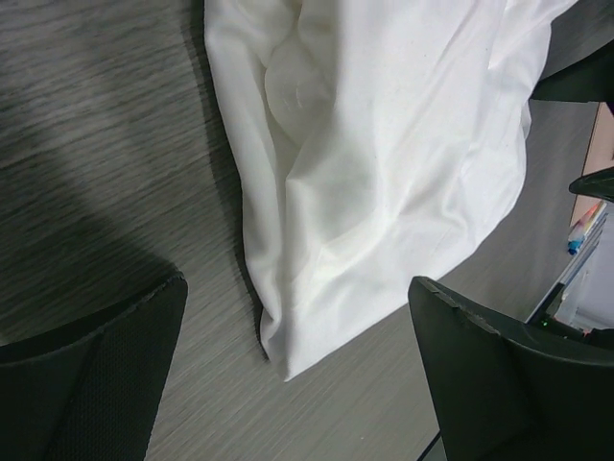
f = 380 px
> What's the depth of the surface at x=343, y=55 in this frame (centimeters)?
about 11.2cm
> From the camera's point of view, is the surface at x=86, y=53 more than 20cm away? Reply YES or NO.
NO
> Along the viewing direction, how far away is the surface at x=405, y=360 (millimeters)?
about 326mm
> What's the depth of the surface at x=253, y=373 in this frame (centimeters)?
about 19.9cm
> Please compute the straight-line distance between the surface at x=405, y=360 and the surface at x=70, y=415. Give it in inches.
about 11.6in
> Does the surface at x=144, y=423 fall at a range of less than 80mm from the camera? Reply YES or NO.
NO
